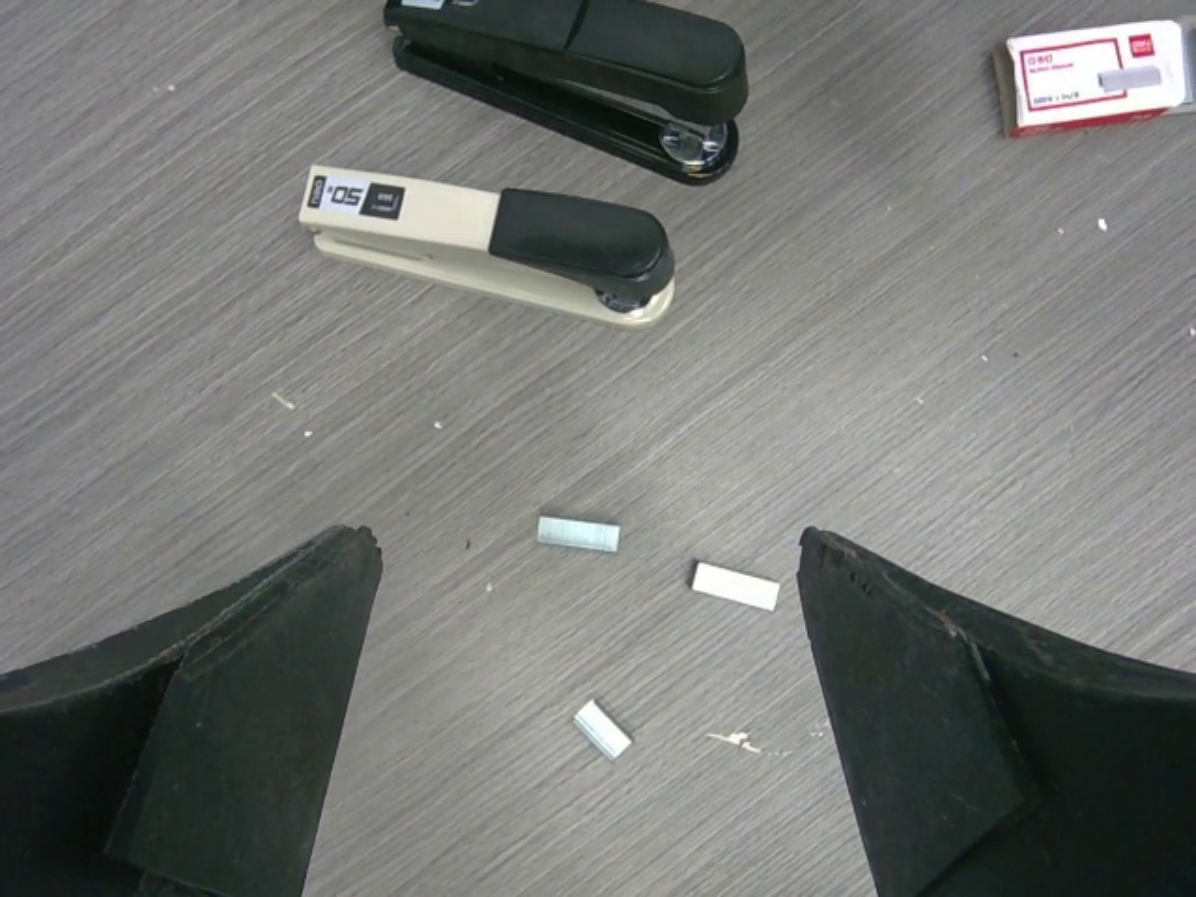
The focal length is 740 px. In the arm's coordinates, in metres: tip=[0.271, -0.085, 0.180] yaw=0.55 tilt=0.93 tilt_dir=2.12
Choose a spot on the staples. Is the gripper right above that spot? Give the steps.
Staples: pixel (578, 533)
Going straight down, the gripper lands at: (585, 514)
Error right in the picture: about -0.003 m
Error up in the picture: about -0.009 m
Picture right, in the arm's axes = (cos(yaw), sin(yaw)) = (cos(0.55), sin(0.55)) = (0.853, 0.523)
Picture up, in the arm's axes = (-sin(yaw), cos(yaw)) = (-0.523, 0.853)
Move = error right * picture right + error up * picture up = -0.003 * (0.853, 0.523) + (-0.009) * (-0.523, 0.853) = (0.002, -0.009) m
New position = tip + move = (0.271, -0.085) + (0.002, -0.009) = (0.273, -0.094) m
Distance to move = sqrt(0.002^2 + (-0.009)^2) = 0.009 m
Lined up (within 0.02 m)? 0.009 < 0.02, so yes
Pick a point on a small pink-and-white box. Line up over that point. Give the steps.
Small pink-and-white box: pixel (1096, 79)
Going straight down, the gripper lands at: (585, 514)
Error right in the picture: about 0.218 m
Error up in the picture: about 0.185 m
Picture right, in the arm's axes = (cos(yaw), sin(yaw)) = (cos(0.55), sin(0.55)) = (0.853, 0.523)
Picture up, in the arm's axes = (-sin(yaw), cos(yaw)) = (-0.523, 0.853)
Move = error right * picture right + error up * picture up = 0.218 * (0.853, 0.523) + 0.185 * (-0.523, 0.853) = (0.089, 0.272) m
New position = tip + move = (0.271, -0.085) + (0.089, 0.272) = (0.360, 0.187) m
Distance to move = sqrt(0.089^2 + 0.272^2) = 0.286 m
Lined up before the move (within 0.02 m)? 0.286 >= 0.02, so no
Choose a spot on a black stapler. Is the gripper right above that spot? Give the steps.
Black stapler: pixel (570, 75)
Going straight down, the gripper lands at: (585, 514)
Error right in the picture: about -0.006 m
Error up in the picture: about 0.164 m
Picture right, in the arm's axes = (cos(yaw), sin(yaw)) = (cos(0.55), sin(0.55)) = (0.853, 0.523)
Picture up, in the arm's axes = (-sin(yaw), cos(yaw)) = (-0.523, 0.853)
Move = error right * picture right + error up * picture up = -0.006 * (0.853, 0.523) + 0.164 * (-0.523, 0.853) = (-0.091, 0.137) m
New position = tip + move = (0.271, -0.085) + (-0.091, 0.137) = (0.180, 0.052) m
Distance to move = sqrt((-0.091)^2 + 0.137^2) = 0.164 m
Lined up (within 0.02 m)? 0.164 >= 0.02, so no
